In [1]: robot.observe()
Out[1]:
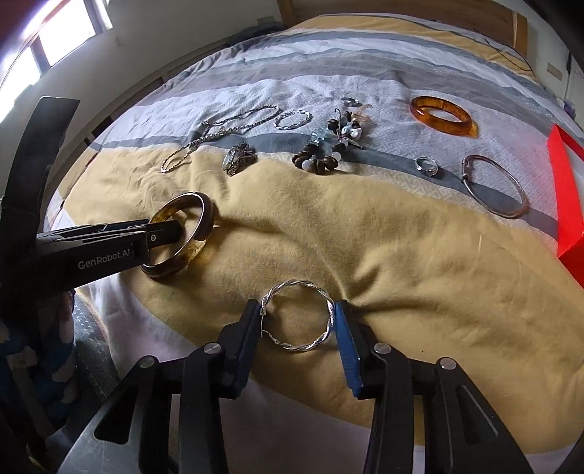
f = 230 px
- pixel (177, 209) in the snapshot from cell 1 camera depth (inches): 6.5
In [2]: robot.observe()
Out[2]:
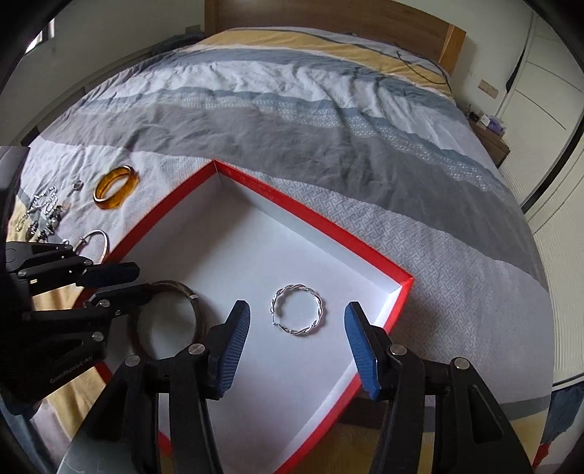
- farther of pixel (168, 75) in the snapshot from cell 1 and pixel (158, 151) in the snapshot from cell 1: pixel (168, 75) in the snapshot from cell 1
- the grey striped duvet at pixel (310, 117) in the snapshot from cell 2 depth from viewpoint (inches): 12.9
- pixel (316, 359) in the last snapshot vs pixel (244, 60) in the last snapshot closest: pixel (316, 359) in the last snapshot
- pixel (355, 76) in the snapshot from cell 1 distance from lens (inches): 9.8
